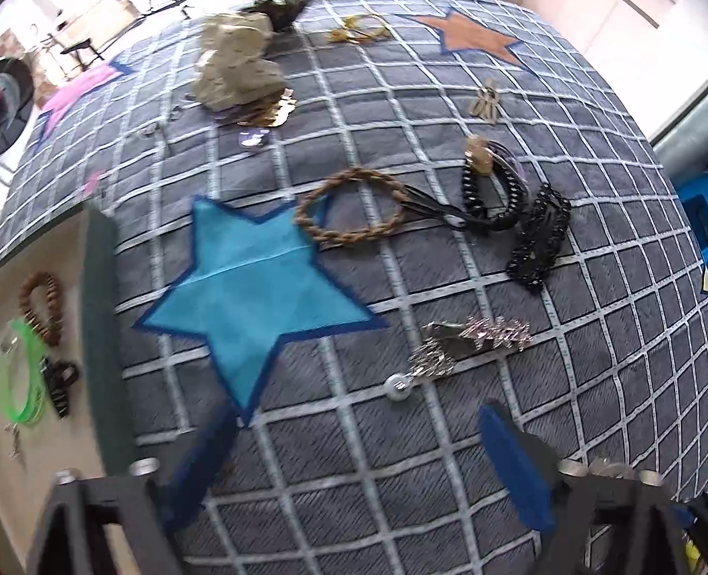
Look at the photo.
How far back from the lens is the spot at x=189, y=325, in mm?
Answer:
It's about 153 mm away.
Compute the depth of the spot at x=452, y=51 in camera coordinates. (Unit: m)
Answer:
It's 0.229 m away.
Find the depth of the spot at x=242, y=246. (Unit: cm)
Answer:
Around 16.6 cm.
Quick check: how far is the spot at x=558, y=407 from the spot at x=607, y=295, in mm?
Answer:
I get 88 mm.
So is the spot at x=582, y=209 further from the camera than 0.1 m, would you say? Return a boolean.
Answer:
True
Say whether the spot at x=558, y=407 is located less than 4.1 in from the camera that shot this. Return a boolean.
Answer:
False
